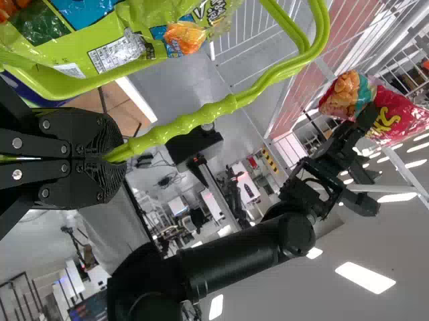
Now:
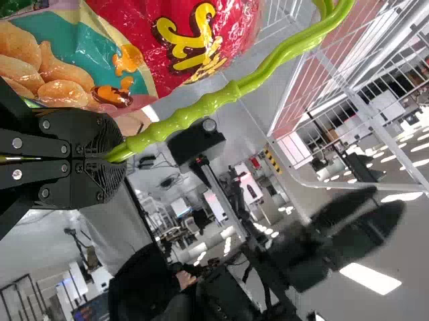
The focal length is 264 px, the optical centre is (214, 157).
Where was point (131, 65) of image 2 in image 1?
moved
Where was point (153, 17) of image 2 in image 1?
moved
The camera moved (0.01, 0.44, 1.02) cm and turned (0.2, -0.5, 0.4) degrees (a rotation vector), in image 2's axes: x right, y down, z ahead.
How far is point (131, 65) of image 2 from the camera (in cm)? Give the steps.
In image 1: it moved, so can't triangulate
Estimated depth ≈ 17.2 cm
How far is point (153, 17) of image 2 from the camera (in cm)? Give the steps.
In image 1: it moved, so can't triangulate
Estimated depth ≈ 15.2 cm
